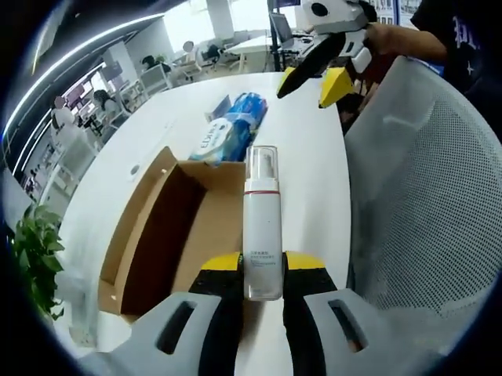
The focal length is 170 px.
Question: Give me the signed offset of the bottle from the camera along each of the axes x right, y down, z forward, in millimetres.
Answer: [3, 27, 116]

